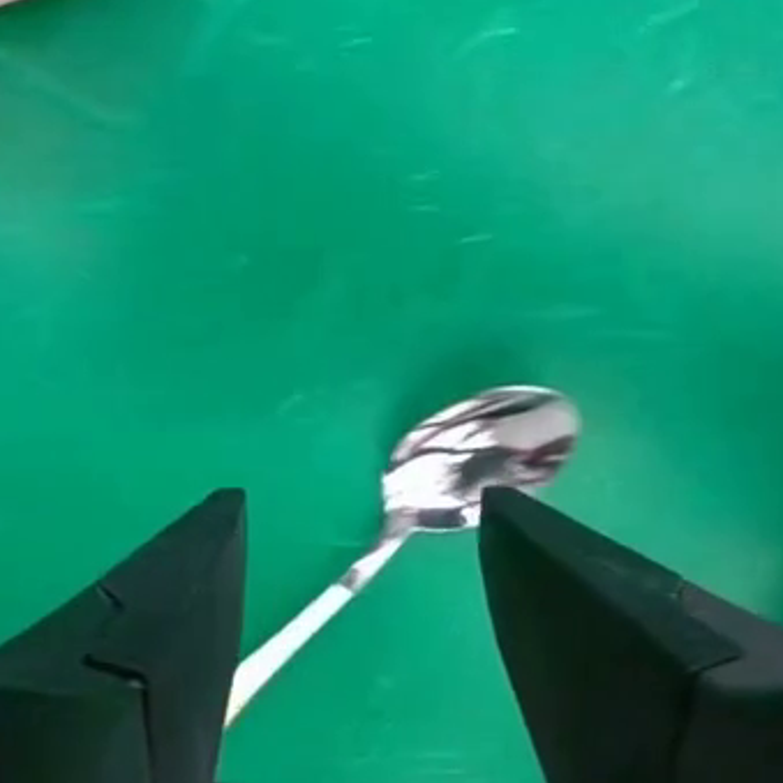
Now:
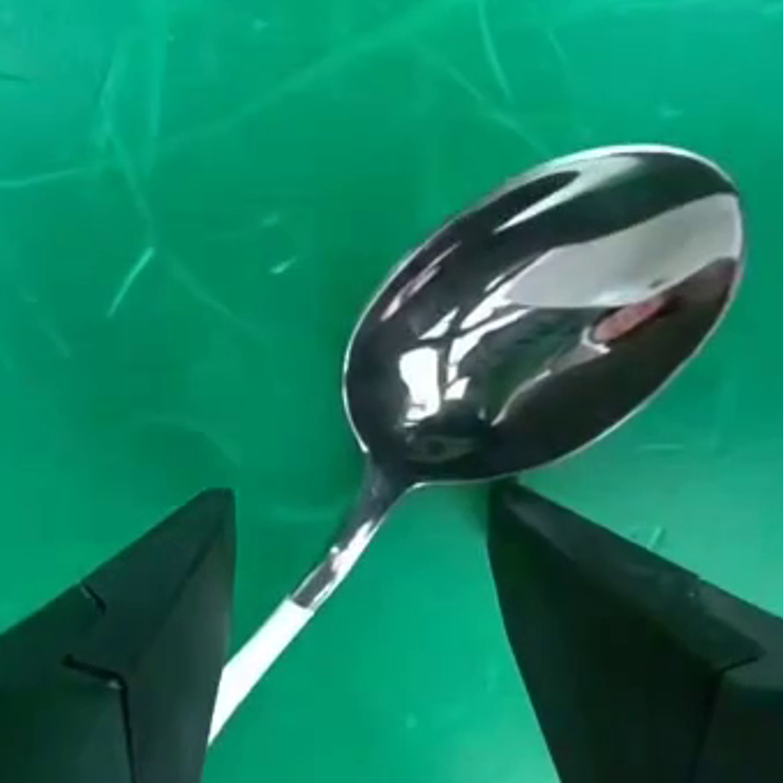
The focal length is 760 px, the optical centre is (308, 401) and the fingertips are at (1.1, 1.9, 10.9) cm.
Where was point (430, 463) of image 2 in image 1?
[430, 515]
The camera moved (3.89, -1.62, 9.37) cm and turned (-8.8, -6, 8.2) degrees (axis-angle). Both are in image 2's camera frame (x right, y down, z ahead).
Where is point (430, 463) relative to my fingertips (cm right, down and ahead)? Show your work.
Match in image 1: (430, 515)
Lens distortion: small
Without the rotation = (430, 515) rotated by (8.8, 6, -8.2) degrees = (519, 374)
Parallax in x = 519 − 430 = 89 px
Pixels from centre = 519 − 308 = 211 px
Depth = (focal length × move right − pixels from centre × move ahead) ÷ parallax = (760 × 3.89 − 211 × 9.37) ÷ 89 = (2956.4 − 1977.07) ÷ 89 = 979.33 ÷ 89 = 11.0 cm
Right of the camera = (x − centre x) × depth ÷ focal length = (430 − 308) × 11.0 ÷ 760 = 1.8 cm
Down from the camera = (y − centre y) × depth ÷ focal length = (463 − 401) × 11.0 ÷ 760 = 0.9 cm
Offset = (right, down, depth) − fingertips = (1.8, 0.9, 11.0) − (1.1, 1.9, 10.9) = (0.7, -1.0, 0.1) cm
Between the fingers? yes
